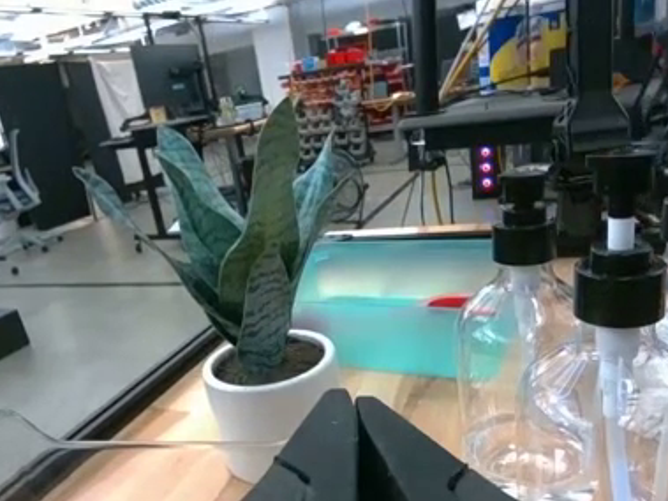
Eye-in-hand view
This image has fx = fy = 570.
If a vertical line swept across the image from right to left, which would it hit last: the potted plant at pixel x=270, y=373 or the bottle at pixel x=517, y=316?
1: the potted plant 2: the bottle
1
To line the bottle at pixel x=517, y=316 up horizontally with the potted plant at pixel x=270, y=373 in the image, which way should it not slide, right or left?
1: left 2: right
2
